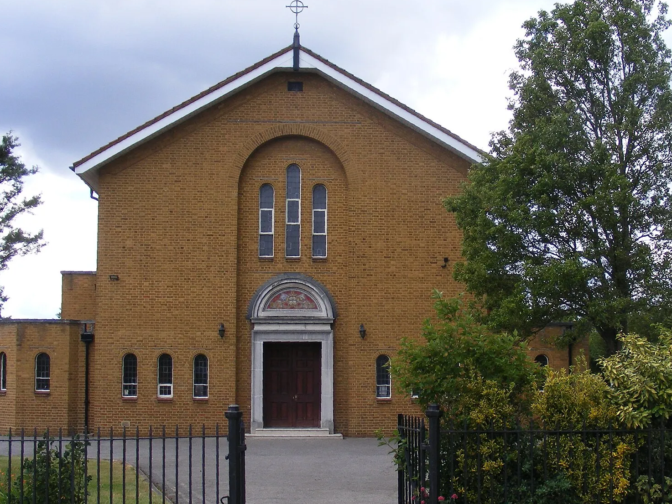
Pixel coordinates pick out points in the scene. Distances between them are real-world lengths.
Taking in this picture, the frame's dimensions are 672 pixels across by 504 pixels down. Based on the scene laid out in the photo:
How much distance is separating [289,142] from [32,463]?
15989 mm

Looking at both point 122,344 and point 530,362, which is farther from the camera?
point 122,344

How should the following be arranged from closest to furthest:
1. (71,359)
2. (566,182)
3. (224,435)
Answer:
(224,435)
(566,182)
(71,359)

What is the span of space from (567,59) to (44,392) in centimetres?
1549

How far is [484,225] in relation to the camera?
17.2m

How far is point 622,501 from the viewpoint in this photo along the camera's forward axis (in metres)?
8.51

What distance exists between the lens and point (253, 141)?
23603 millimetres

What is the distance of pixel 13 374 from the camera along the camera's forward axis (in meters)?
23.0

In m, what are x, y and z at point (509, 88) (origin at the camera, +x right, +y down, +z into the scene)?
(3.70, -3.49, 18.32)

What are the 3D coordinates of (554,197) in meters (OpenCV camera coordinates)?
(4.30, -1.07, 16.88)

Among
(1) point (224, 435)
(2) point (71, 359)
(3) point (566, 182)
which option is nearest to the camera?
(1) point (224, 435)

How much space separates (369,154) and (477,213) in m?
6.05

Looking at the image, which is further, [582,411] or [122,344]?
[122,344]

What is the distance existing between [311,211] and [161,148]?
438cm

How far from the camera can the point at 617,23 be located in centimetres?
1707

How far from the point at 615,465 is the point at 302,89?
17143 millimetres

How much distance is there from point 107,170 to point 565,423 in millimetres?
17418

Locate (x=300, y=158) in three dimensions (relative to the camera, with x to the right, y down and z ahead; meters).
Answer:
(-0.97, -2.55, 23.77)

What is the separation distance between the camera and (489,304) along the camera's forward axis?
17727 mm

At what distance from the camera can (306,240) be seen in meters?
23.6

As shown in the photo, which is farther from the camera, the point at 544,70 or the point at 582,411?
the point at 544,70

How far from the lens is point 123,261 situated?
23.1 metres

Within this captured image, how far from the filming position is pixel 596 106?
17.4 metres
